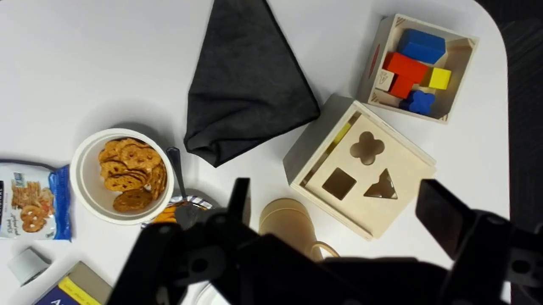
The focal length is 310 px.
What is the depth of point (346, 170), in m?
0.413
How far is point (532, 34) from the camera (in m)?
1.220
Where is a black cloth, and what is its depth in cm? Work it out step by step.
Pixel: (250, 84)
Opposite edges: (188, 97), (290, 47)
Apparent size = sqrt((290 - 188)^2 + (97 - 47)^2) = 114 px
Physical size: about 18.0 cm
Distance from the camera = focal length * physical size / apparent size = 310 * 18.0 / 114 = 48.9 cm
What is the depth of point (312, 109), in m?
0.495
